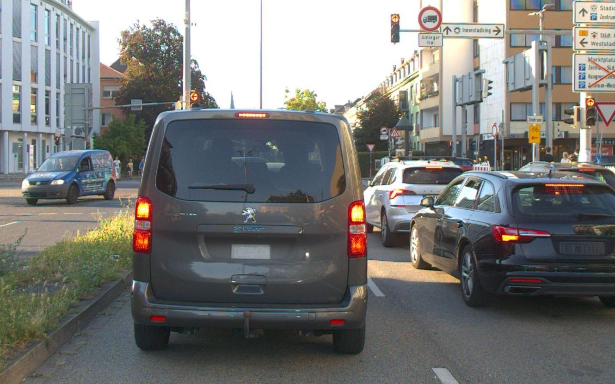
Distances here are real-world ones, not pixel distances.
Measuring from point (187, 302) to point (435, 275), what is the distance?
5.44m

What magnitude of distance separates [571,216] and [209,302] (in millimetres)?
3900

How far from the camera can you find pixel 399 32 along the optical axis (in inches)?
873

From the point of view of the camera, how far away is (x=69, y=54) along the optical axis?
7474 cm

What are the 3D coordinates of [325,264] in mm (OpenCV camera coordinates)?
(135, 508, 5542)

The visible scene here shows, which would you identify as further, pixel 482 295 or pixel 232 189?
pixel 482 295

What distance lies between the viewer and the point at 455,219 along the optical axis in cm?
884

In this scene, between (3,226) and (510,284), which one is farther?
(3,226)

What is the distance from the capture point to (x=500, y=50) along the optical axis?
60.8 meters

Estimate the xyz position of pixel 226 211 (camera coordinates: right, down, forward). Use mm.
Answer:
(-593, 137, 5472)

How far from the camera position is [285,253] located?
216 inches

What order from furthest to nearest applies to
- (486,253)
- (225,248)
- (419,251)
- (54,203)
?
(54,203), (419,251), (486,253), (225,248)

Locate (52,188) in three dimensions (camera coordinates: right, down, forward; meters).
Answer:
(-8.67, -0.12, 25.09)

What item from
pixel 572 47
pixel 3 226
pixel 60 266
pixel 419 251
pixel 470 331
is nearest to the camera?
pixel 470 331

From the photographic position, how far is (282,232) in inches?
216

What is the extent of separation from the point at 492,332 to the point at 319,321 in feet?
7.31

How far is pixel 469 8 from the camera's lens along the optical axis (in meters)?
67.2

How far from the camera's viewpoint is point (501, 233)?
7.52m

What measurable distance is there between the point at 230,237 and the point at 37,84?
6649cm

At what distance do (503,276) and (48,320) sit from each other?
170 inches

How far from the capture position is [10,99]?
207 feet

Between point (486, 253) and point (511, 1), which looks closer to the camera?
point (486, 253)

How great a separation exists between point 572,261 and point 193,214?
13.0ft
